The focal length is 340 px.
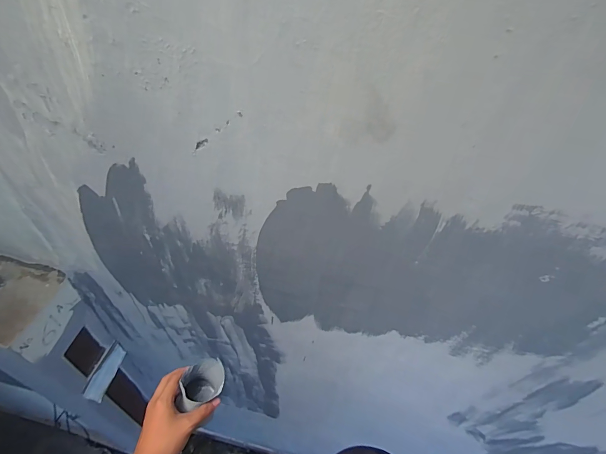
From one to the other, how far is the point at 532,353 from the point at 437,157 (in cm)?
57.1

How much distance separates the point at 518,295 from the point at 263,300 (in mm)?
535

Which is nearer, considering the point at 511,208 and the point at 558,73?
the point at 558,73

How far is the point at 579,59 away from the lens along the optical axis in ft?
1.167

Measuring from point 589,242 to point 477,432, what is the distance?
0.943 m

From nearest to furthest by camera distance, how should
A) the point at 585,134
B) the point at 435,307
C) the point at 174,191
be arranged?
the point at 585,134 < the point at 174,191 < the point at 435,307

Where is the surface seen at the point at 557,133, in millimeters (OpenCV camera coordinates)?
(299, -110, 409)

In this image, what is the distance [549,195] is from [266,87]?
0.408 metres

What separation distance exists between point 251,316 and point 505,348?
1.986ft

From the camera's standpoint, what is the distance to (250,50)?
0.411m

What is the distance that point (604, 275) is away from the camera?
0.557m

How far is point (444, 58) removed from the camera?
1.250 feet

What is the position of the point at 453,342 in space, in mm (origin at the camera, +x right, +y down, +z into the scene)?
(346, 267, 795)

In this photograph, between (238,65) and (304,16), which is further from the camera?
(238,65)

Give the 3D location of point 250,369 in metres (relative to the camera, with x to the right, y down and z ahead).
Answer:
(-0.187, 0.506, 1.204)

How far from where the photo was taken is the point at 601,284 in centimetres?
57.7

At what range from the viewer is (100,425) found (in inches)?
63.52

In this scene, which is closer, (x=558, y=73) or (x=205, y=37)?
(x=558, y=73)

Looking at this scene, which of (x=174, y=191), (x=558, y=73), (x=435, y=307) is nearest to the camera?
(x=558, y=73)

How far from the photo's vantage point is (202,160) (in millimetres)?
553

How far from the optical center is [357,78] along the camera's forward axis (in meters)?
0.413

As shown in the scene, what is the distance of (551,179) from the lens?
45.4cm

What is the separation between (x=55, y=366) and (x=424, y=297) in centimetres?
107.3
